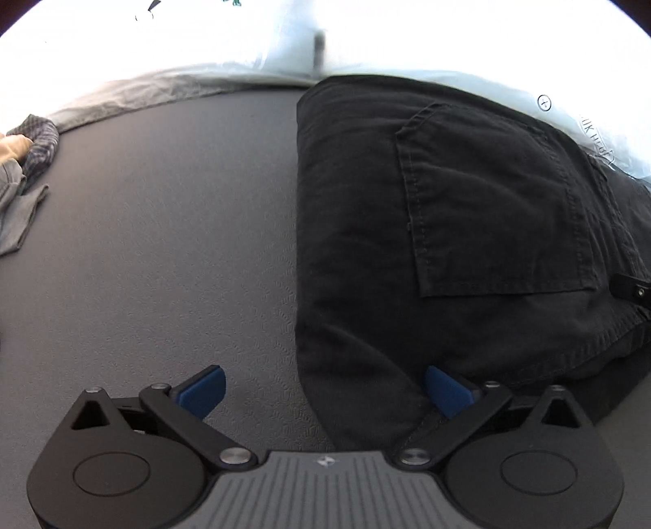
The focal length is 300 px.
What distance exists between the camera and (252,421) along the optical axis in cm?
15.0

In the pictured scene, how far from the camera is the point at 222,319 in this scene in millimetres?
176

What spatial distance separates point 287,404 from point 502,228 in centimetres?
14.9

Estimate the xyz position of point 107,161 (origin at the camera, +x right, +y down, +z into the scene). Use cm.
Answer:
(-24.9, -15.7, 25.6)

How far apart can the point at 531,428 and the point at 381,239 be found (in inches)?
4.11

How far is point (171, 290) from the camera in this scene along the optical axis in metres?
0.183

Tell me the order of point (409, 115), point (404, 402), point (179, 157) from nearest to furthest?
point (404, 402) < point (409, 115) < point (179, 157)

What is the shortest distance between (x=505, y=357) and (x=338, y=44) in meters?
0.379

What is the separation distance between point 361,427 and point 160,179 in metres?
0.261

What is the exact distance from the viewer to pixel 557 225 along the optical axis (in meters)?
0.138

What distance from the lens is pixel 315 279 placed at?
14.2 cm

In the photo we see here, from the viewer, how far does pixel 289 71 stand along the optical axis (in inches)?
12.27

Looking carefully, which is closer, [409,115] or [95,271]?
[409,115]

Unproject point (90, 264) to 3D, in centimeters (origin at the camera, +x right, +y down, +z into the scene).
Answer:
(-19.0, -2.8, 19.1)

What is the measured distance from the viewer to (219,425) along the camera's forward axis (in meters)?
0.148

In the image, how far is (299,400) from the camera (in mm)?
156

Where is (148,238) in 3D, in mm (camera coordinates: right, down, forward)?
(-135, -46, 203)

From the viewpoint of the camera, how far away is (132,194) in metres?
0.227

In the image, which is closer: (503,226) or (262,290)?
(503,226)

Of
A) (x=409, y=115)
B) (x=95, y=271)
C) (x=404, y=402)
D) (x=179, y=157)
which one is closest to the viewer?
(x=404, y=402)

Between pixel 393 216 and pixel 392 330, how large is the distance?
0.180ft

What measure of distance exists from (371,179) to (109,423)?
15.3 cm

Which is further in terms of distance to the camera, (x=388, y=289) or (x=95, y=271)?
(x=95, y=271)
